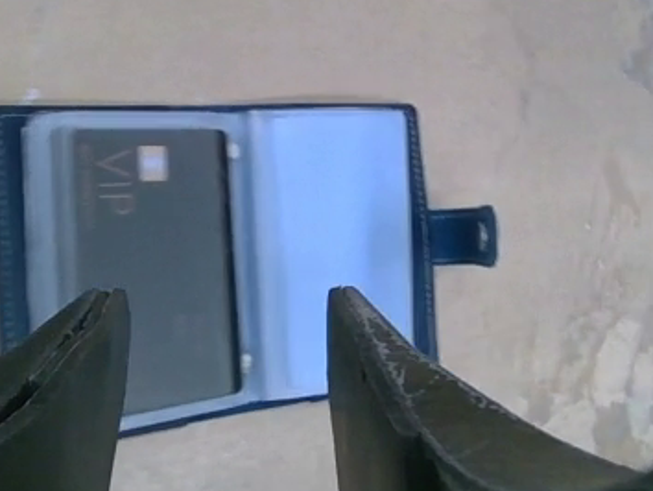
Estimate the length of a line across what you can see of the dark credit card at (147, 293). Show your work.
Physical size ≈ 8.4 cm
Edges: (139, 130), (154, 411)
Size in the image = √((154 − 139)² + (411 − 130)²) = 281 px
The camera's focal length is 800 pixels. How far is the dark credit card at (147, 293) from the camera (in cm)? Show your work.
Distance = focal length × physical size ÷ size in the image = 800 × 8.4 ÷ 281 = 23.9 cm
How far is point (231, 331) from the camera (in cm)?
25.2
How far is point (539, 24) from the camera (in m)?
0.35
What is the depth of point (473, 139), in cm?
32.4
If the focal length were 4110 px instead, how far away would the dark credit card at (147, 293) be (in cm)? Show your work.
Distance = focal length × physical size ÷ size in the image = 4110 × 8.4 ÷ 281 = 122.9 cm
